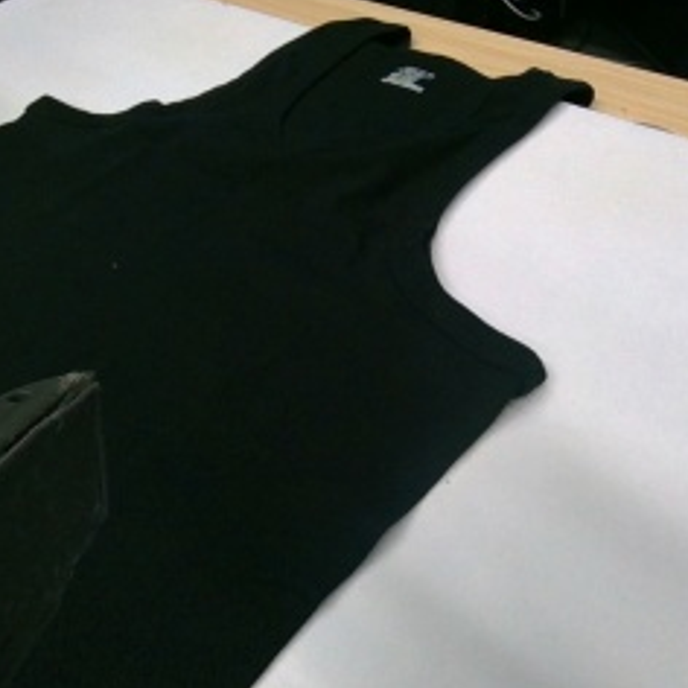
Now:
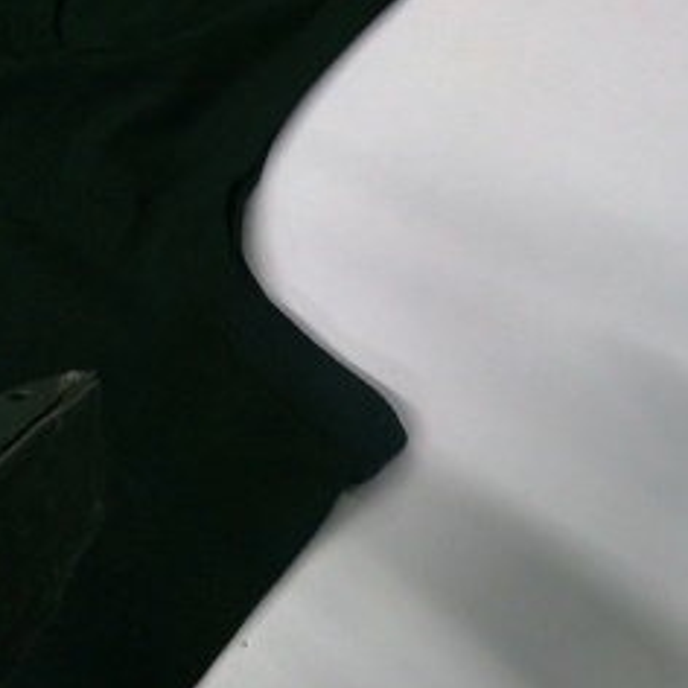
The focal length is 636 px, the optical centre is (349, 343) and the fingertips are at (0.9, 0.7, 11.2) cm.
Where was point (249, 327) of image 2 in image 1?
[440, 310]
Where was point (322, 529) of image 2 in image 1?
[495, 422]
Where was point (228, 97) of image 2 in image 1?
[414, 183]
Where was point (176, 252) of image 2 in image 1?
[388, 266]
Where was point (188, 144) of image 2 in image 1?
[389, 207]
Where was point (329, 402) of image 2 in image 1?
[498, 351]
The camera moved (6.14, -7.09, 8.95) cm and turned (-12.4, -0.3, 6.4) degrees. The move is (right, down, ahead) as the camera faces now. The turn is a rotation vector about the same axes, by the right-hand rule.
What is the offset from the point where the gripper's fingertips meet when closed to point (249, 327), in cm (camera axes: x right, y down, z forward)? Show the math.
In image 1: (440, 310)
Lens distortion: small
Without the rotation = (440, 310) rotated by (12.4, 0.3, -6.4) degrees = (435, 158)
Disparity in x = 435 - 249 = 186 px
Pixels from centre = 435 - 349 = 86 px
Depth = (focal length × move right - pixels from centre × move ahead) / disparity = (636 × 6.14 - 86 × 8.95) / 186 = (3905.04 - 769.7) / 186 = 3135.34 / 186 = 16.9 cm
Right of the camera = (x - centre x) × depth / focal length = (249 - 349) × 16.9 / 636 = -2.7 cm
Down from the camera = (y - centre y) × depth / focal length = (327 - 343) × 16.9 / 636 = -0.4 cm
Offset = (right, down, depth) - fingertips = (-2.7, -0.4, 16.9) - (0.9, 0.7, 11.2) = (-3.6, -1.1, 5.7) cm
Between the fingers? no
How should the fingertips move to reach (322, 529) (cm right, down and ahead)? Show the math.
In image 1: (495, 422)
Lens distortion: small
Without the rotation = (495, 422) rotated by (12.4, 0.3, -6.4) degrees = (499, 267)
Disparity in y = 267 - 529 = -262 px
Pixels from centre = 267 - 343 = -76 px
Depth = (focal length × move down - pixels from centre × move ahead) / disparity = (636 × (-7.09) - (-76) × 8.95) / (-262) = (-4509.24 - (-680.2)) / (-262) = -3829.04 / (-262) = 14.6 cm
Right of the camera = (x - centre x) × depth / focal length = (322 - 349) × 14.6 / 636 = -0.6 cm
Down from the camera = (y - centre y) × depth / focal length = (529 - 343) × 14.6 / 636 = 4.3 cm
Offset = (right, down, depth) - fingertips = (-0.6, 4.3, 14.6) - (0.9, 0.7, 11.2) = (-1.5, 3.6, 3.4) cm
Between the fingers? no
